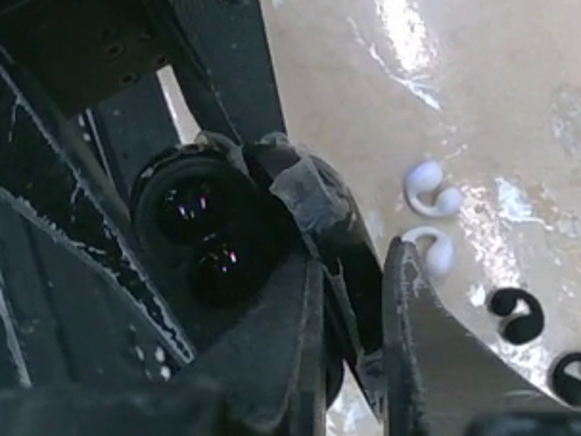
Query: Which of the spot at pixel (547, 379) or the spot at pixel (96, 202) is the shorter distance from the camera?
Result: the spot at pixel (96, 202)
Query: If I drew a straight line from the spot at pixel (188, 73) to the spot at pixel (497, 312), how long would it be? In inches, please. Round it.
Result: 9 inches
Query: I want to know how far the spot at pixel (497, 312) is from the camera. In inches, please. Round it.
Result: 14 inches
